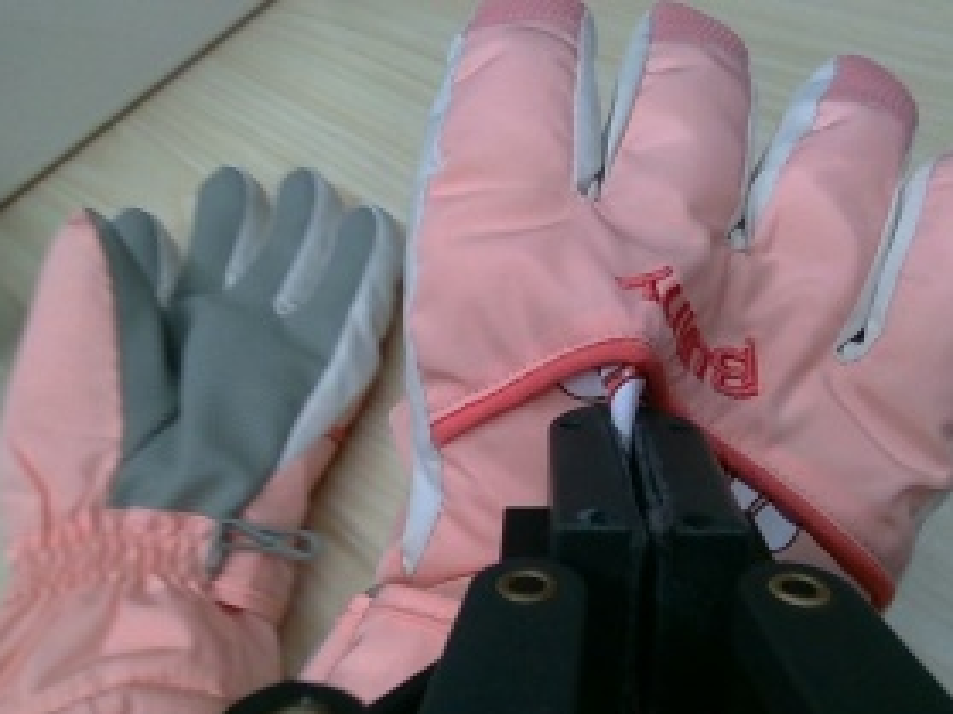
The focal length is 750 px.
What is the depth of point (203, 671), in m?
0.18
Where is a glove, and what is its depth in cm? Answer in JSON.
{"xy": [196, 363], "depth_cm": 22.4}
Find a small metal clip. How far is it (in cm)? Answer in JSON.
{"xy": [292, 544], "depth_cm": 20.7}
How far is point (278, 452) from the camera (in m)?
0.21
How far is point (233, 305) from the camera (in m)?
0.24
